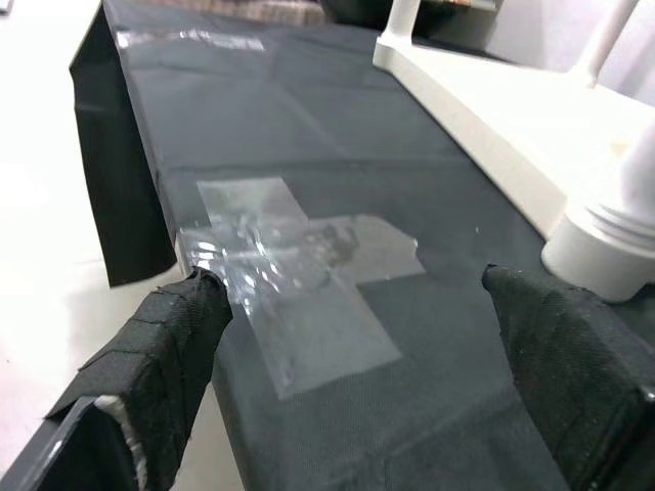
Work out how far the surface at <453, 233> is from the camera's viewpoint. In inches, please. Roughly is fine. The camera is 11 inches from the surface at <453, 233>.
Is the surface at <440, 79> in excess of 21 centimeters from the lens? yes
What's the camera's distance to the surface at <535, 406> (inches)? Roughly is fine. That's 3 inches.
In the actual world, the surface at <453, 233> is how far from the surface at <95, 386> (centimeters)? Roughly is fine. Best guess: 24 centimeters.
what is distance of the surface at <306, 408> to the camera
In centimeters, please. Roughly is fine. I'd estimate 15 centimeters.
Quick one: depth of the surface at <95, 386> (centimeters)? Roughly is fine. 6 centimeters or so.
